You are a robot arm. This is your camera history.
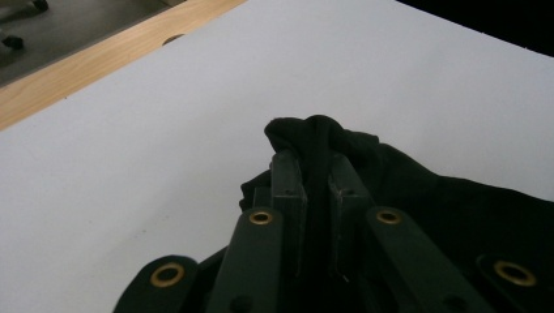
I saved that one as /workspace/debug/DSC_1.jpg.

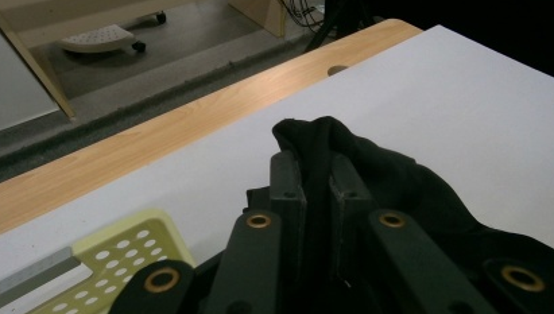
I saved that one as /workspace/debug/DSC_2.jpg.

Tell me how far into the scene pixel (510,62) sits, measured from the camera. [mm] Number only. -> 493
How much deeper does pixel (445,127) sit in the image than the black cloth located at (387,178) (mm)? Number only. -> 267
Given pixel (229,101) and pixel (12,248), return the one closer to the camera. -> pixel (12,248)
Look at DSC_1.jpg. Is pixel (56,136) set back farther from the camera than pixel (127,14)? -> no
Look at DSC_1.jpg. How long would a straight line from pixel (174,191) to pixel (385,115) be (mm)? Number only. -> 199
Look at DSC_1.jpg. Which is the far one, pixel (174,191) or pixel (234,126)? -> pixel (234,126)
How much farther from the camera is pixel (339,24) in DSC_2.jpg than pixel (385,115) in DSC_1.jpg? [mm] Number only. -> 1224
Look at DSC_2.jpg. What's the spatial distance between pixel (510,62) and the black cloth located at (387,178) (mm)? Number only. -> 532
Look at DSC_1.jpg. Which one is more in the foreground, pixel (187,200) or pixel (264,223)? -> pixel (264,223)
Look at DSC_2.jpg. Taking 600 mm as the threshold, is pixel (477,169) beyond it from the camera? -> no
